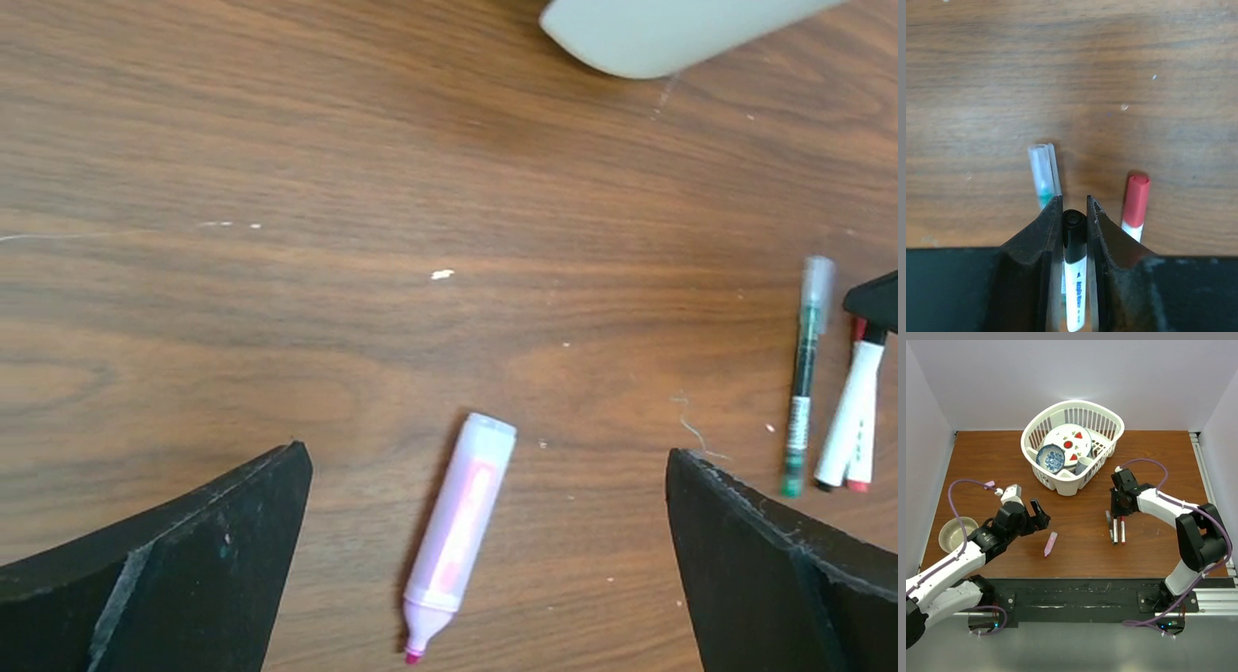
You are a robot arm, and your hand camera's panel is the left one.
Operator: How wide is the marker seen at column 458, row 530 from the gripper's point of view?
Robot: Approx. 0.02 m.
Operator: Length of the marker seen at column 458, row 530?
Robot: Approx. 0.10 m.
